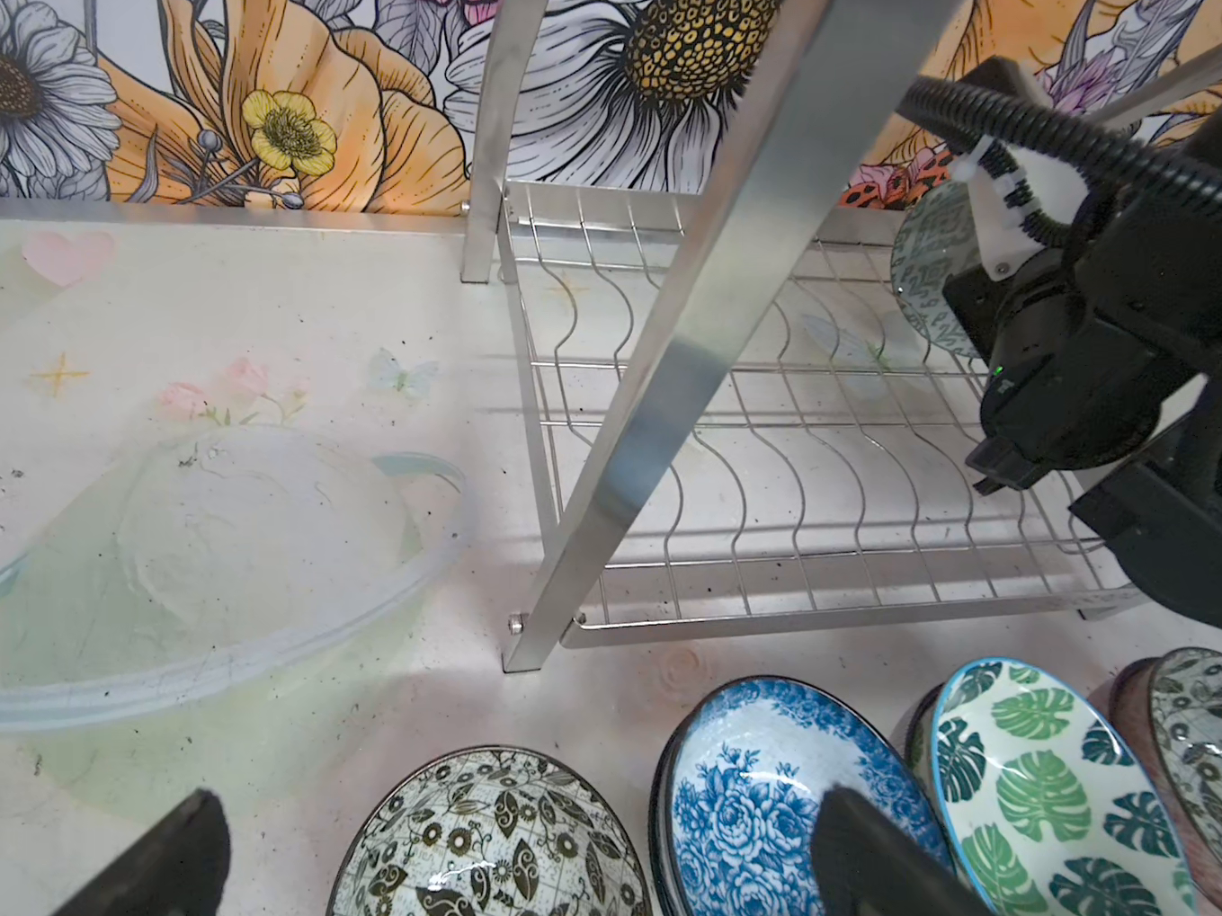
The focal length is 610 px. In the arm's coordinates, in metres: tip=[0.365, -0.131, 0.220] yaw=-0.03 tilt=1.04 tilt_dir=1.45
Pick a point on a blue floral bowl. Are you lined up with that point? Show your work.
Blue floral bowl: pixel (738, 825)
Spot straight below the gripper: (445, 876)
Offset right in the image ≈ 0.130 m
Offset up in the image ≈ 0.017 m
Image right, in the arm's axes = (cos(yaw), sin(yaw)) = (cos(-0.03), sin(-0.03)) = (1.000, -0.030)
Image up, in the arm's axes = (-sin(yaw), cos(yaw)) = (0.030, 1.000)
Move = offset right · image right + offset up · image up = 0.130 · (1.000, -0.030) + 0.017 · (0.030, 1.000) = (0.131, 0.013) m
Goal = tip + move = (0.365, -0.131) + (0.131, 0.013) = (0.496, -0.118) m
Length of the move = √(0.131² + 0.013²) = 0.132 m
Lined up (within 0.02 m)? 0.132 ≥ 0.02, so no
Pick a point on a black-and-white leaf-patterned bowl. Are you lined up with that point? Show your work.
Black-and-white leaf-patterned bowl: pixel (488, 899)
Spot straight below the gripper: (445, 876)
Offset right in the image ≈ 0.019 m
Offset up in the image ≈ -0.008 m
Image right, in the arm's axes = (cos(yaw), sin(yaw)) = (cos(-0.03), sin(-0.03)) = (1.000, -0.030)
Image up, in the arm's axes = (-sin(yaw), cos(yaw)) = (0.030, 1.000)
Move = offset right · image right + offset up · image up = 0.019 · (1.000, -0.030) + (-0.008) · (0.030, 1.000) = (0.019, -0.009) m
Goal = tip + move = (0.365, -0.131) + (0.019, -0.009) = (0.384, -0.140) m
Length of the move = √(0.019² + (-0.009)²) = 0.021 m
Lined up (within 0.02 m)? 0.021 ≥ 0.02, so no
